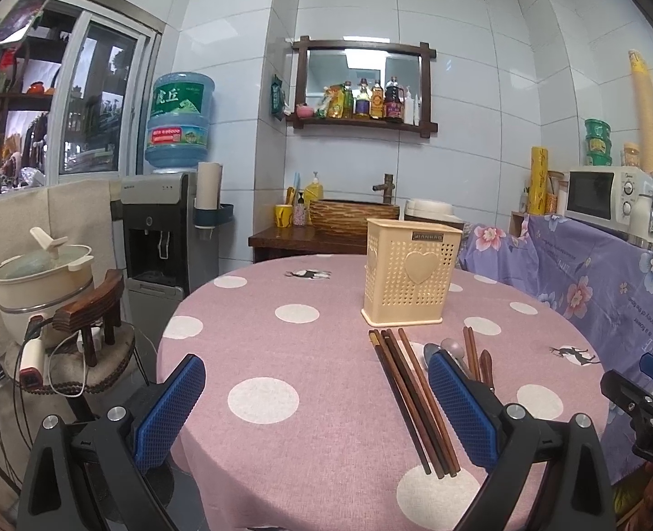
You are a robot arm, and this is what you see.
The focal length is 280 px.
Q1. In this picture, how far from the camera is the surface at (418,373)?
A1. Approx. 29.4 centimetres

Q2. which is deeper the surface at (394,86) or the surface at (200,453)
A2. The surface at (394,86)

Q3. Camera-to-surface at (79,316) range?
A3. Approx. 32.0 centimetres

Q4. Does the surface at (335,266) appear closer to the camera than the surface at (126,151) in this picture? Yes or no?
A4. Yes

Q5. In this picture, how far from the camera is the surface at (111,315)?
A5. Approx. 43.3 centimetres

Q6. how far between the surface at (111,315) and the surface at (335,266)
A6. Approx. 54.2 centimetres

